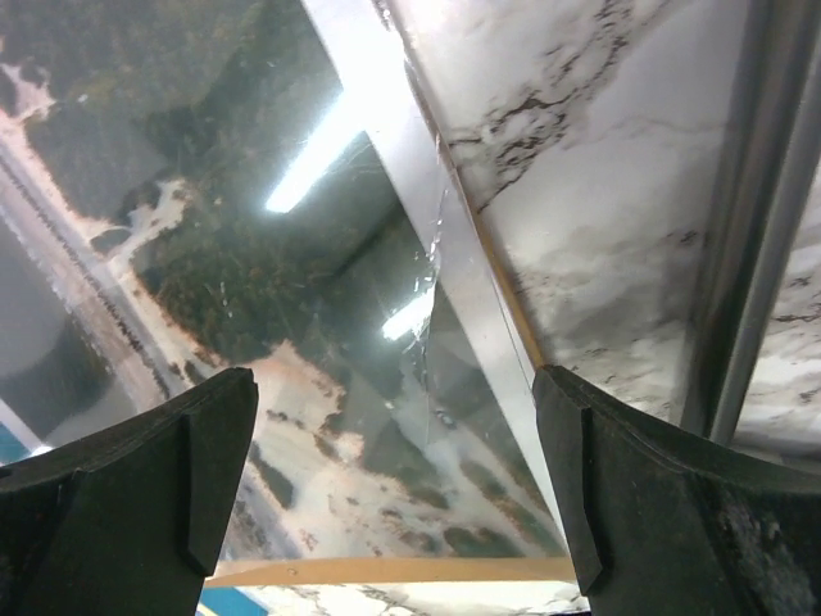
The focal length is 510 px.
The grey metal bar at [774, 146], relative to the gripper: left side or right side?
Right, as far as I can tell.

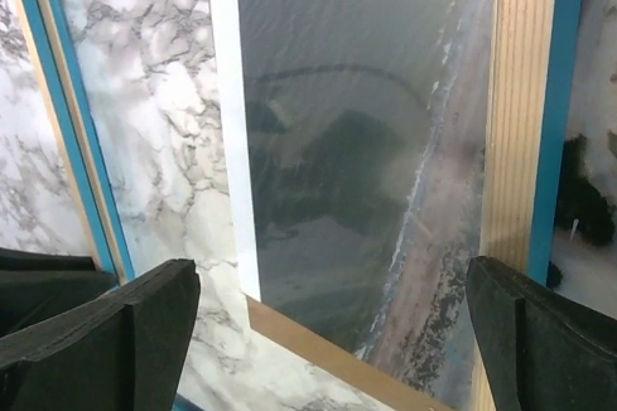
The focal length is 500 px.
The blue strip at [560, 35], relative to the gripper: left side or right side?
Right, as far as I can tell.

